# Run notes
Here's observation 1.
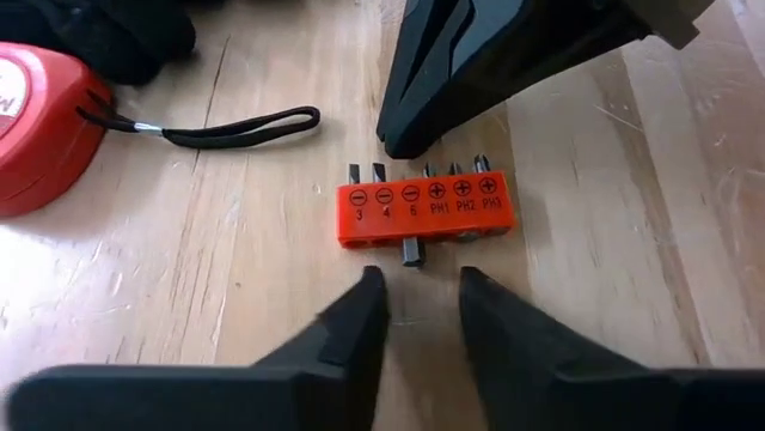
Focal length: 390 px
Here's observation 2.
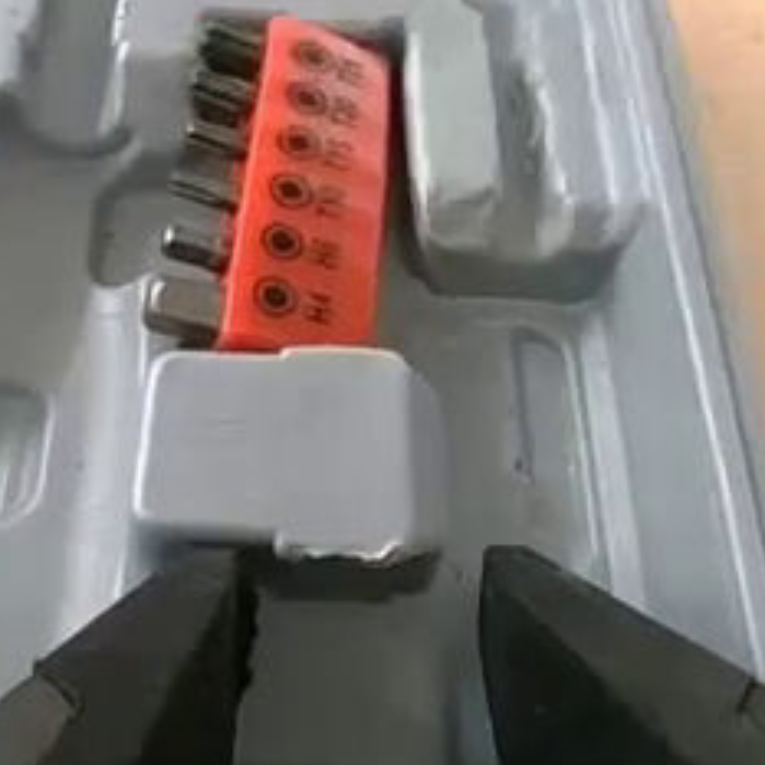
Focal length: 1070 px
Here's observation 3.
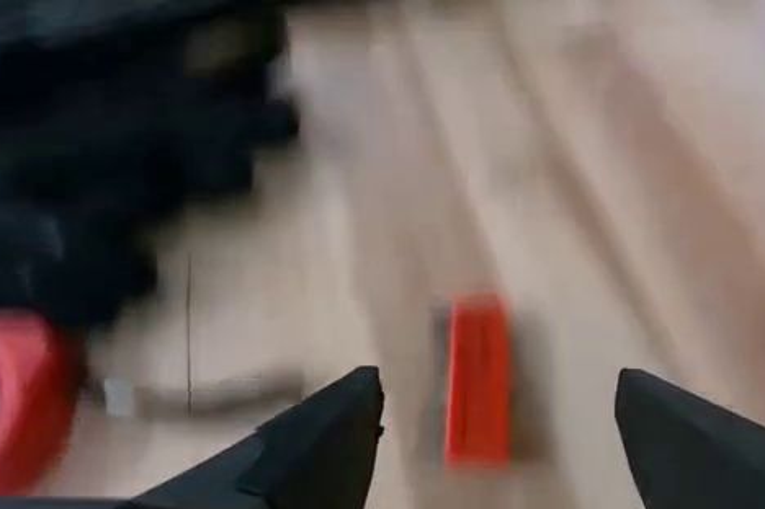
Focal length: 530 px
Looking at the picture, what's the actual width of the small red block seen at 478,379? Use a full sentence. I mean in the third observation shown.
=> The span of the small red block seen at 478,379 from edge to edge is 19 millimetres.
